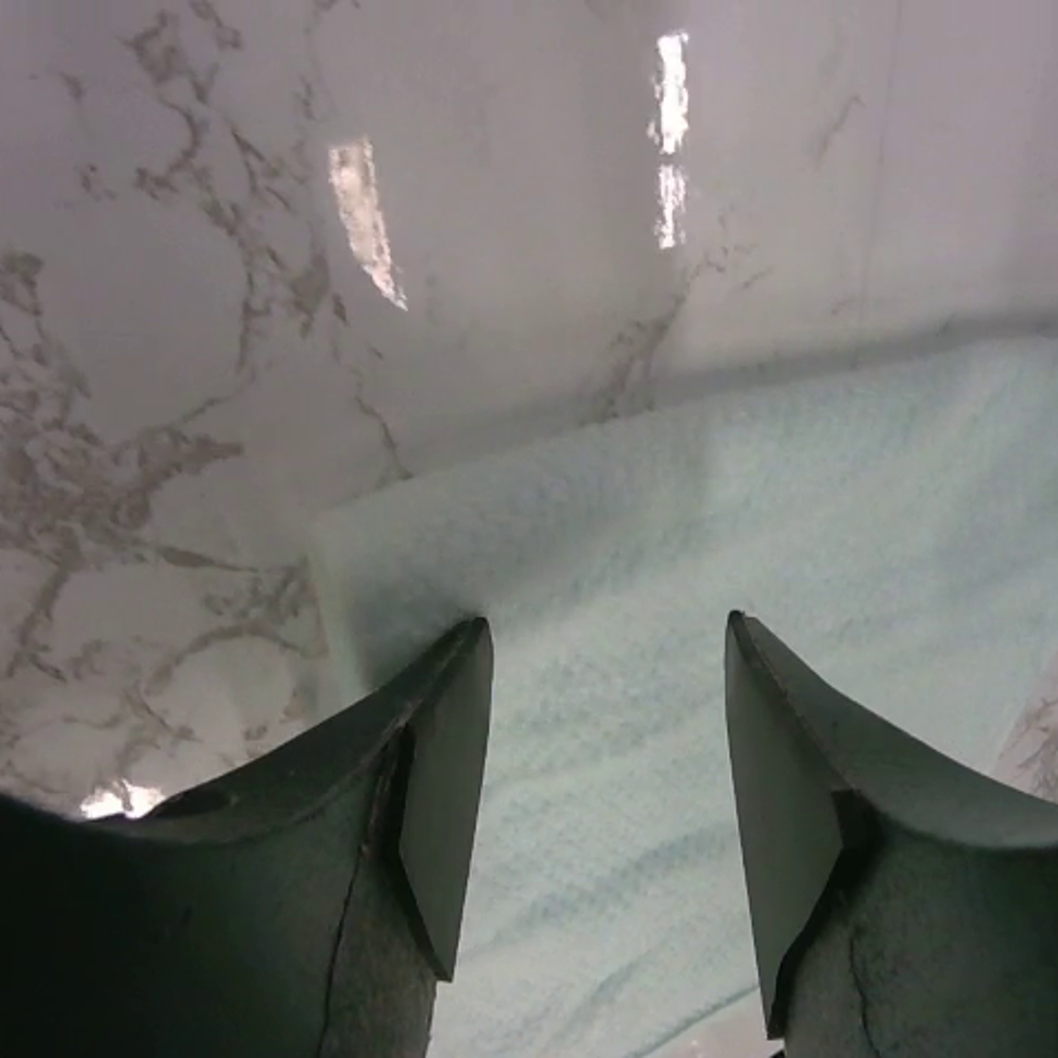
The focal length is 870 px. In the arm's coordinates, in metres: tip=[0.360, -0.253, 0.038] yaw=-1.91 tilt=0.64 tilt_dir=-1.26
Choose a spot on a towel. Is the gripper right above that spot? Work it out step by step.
Towel: pixel (918, 519)
Going straight down, the gripper lands at: (547, 582)
Error right in the image ~ 0.103 m
Error up in the image ~ -0.013 m (measured parallel to the ground, though from here the point appears above the landing spot)
Image right, in the arm's axes = (cos(yaw), sin(yaw)) = (cos(-1.91), sin(-1.91)) = (-0.333, -0.943)
Image up, in the arm's axes = (-sin(yaw), cos(yaw)) = (0.943, -0.333)
Move = error right * image right + error up * image up = 0.103 * (-0.333, -0.943) + (-0.013) * (0.943, -0.333) = (-0.047, -0.093) m
Target = tip + move = (0.360, -0.253) + (-0.047, -0.093) = (0.313, -0.346) m
Length of the move = sqrt((-0.047)**2 + (-0.093)**2) = 0.104 m
Lined up (within 0.02 m)? 0.104 >= 0.02, so no
